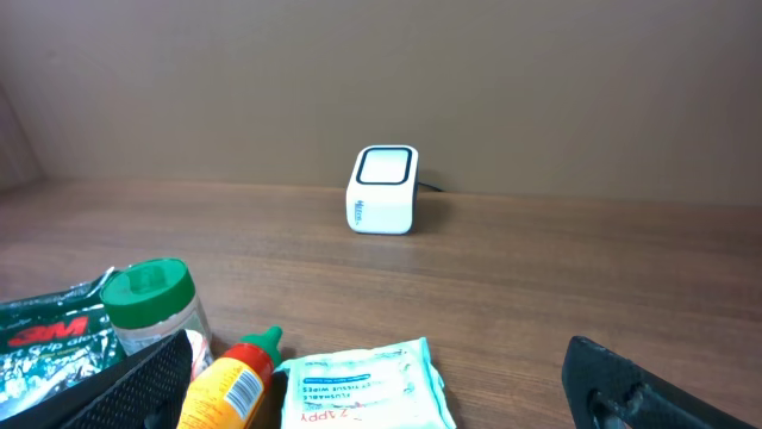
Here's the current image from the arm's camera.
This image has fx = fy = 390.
how far is the packet at (355, 387) off the gripper centerline, left or right? Use cm.
Left 1.7 cm
How far in front of the tool tip does the packet at (355, 387) sit along the gripper's axis, ignoring sideways offset? Use cm.
Approx. 12.6 cm
Up or down in the image to point at the packet at (355, 387)?
Down
Along the approach axis only, how far from the fingertips to the green ribbed cap at (147, 293)? Use cm.
Approx. 17.1 cm
